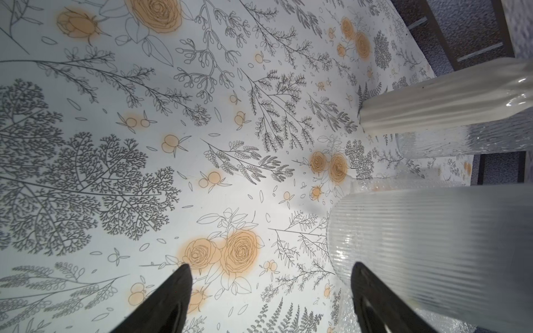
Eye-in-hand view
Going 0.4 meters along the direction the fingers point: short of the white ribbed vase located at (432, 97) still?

No

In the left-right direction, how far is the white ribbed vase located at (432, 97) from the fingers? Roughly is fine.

0.19 meters right, approximately.

